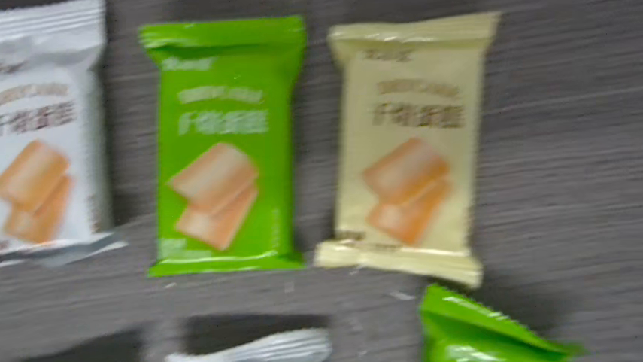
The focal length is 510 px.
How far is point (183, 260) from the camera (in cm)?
17.1
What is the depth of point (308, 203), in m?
0.183
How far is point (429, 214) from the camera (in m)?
0.166
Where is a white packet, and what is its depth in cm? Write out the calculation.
Position in the image: (27, 54)
Endpoints: (21, 8), (60, 263)
Size in pixels = √((60 − 21)² + (263 − 8)²) = 258 px
Real size ≈ 8.5 cm
Distance = focal length × real size / size in pixels = 510 × 8.5 / 258 = 16.8 cm
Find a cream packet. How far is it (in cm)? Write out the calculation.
Position in the image: (408, 66)
Endpoints: (341, 140), (476, 149)
Size in pixels = √((476 − 341)² + (149 − 140)²) = 135 px
Real size ≈ 4.4 cm
Distance = focal length × real size / size in pixels = 510 × 4.4 / 135 = 16.6 cm
